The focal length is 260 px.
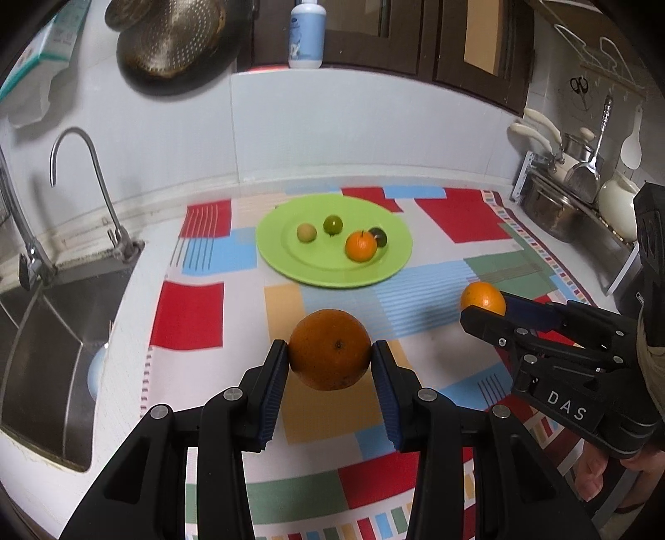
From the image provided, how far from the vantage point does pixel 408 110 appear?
1.274 feet

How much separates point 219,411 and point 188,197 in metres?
0.445

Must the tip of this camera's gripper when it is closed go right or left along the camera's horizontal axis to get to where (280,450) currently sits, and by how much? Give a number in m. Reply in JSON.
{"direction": "left", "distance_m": 0.039}

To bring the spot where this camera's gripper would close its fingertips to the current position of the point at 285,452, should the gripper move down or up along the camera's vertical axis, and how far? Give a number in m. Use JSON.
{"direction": "down", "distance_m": 0.101}

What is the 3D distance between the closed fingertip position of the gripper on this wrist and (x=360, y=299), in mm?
164

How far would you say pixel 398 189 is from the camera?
483 millimetres

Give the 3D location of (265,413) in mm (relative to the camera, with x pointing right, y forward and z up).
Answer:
(-20, 71, -41)

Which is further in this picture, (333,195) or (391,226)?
(333,195)

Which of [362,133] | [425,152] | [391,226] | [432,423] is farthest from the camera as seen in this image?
[425,152]

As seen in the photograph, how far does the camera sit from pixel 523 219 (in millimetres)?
496

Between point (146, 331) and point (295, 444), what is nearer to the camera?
point (295, 444)

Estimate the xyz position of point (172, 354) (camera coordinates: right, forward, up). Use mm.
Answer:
(-159, 216, -73)

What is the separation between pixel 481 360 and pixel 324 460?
0.621 ft

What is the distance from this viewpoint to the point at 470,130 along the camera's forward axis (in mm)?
433

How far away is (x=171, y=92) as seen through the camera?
0.259 metres

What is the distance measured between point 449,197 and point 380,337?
1.323ft

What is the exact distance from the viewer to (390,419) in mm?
76

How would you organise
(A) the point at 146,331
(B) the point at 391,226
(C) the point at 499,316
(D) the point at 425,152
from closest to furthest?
(C) the point at 499,316 → (A) the point at 146,331 → (B) the point at 391,226 → (D) the point at 425,152

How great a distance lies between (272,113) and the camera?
0.348 m

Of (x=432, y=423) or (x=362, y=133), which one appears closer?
(x=432, y=423)

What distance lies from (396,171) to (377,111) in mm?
135

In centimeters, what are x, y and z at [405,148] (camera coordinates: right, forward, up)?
(15.3, 44.8, 26.9)

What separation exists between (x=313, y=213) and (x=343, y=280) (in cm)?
16.3

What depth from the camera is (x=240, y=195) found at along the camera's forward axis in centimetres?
42.4

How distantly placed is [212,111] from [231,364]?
0.382 meters

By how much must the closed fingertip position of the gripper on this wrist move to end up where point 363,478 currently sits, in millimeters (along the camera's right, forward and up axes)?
(26, 24, -119)

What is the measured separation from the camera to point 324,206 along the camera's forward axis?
412 millimetres
